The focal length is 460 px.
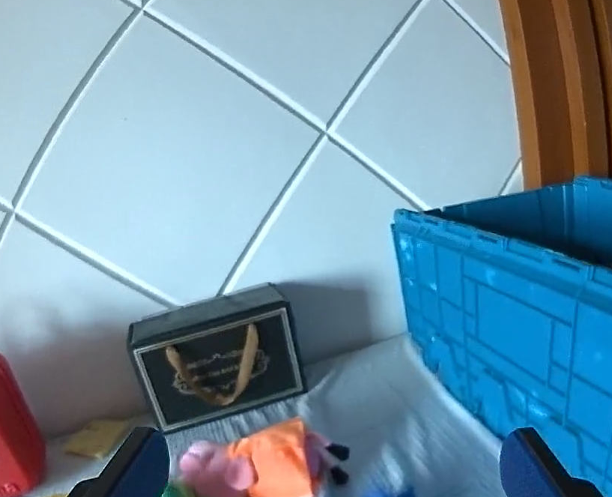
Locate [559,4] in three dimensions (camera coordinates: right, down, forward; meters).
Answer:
(0.550, -0.570, 0.825)

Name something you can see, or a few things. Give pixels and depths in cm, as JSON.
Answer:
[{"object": "gold ribbon", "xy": [249, 360], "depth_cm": 74.2}, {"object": "blue plastic crate", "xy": [607, 361], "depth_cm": 29.9}, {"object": "orange dress", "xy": [263, 462], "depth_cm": 52.7}]

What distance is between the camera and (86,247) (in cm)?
77.0

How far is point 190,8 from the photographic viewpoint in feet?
2.454

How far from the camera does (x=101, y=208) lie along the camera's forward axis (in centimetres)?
76.8

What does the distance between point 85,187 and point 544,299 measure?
2.395ft

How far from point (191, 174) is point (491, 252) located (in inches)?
21.60

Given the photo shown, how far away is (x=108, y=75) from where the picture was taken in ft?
2.393

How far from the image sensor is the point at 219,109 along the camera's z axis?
802 mm

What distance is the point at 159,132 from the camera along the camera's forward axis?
0.776 metres

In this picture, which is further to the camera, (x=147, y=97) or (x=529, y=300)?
(x=147, y=97)

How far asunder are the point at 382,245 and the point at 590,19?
0.739 metres

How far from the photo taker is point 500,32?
0.938 m

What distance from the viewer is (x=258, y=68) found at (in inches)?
31.74

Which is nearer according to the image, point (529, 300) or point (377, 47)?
point (529, 300)

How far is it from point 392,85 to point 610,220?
493mm

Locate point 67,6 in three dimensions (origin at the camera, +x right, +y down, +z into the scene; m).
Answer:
(-0.435, -0.450, 0.676)

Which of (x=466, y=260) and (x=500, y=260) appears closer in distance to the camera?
(x=500, y=260)
